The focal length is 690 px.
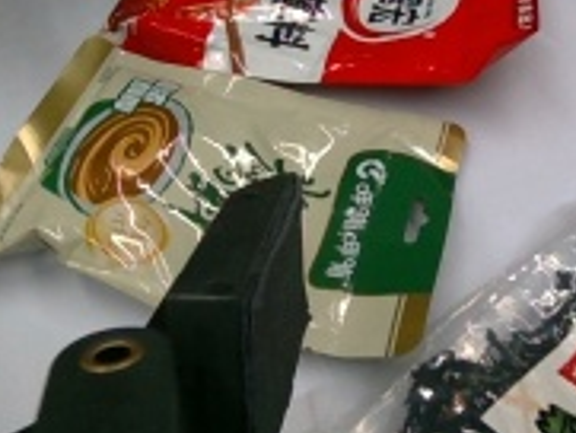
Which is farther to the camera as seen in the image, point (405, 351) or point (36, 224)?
point (36, 224)

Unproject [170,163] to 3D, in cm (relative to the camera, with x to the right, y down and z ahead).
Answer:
(-4.6, -2.2, 28.9)

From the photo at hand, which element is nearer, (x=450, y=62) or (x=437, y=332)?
(x=437, y=332)

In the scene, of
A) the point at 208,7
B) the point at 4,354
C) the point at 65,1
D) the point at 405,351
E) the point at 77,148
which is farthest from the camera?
the point at 65,1

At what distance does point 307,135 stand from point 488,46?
0.09 metres

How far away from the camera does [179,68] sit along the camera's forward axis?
13.13 inches

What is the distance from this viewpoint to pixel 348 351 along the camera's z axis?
0.780ft

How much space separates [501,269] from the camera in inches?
10.61

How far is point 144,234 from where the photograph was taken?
270 mm

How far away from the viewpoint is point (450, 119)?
0.32 m

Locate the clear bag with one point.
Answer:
[552, 428]

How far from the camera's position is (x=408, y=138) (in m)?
0.30

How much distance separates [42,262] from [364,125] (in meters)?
0.14

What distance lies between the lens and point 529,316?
23.8cm

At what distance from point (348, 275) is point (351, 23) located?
6.07 inches

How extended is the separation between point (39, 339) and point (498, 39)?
0.23m

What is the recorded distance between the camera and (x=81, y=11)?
1.224 feet

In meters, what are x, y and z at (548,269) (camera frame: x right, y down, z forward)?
(0.098, 0.020, 0.250)
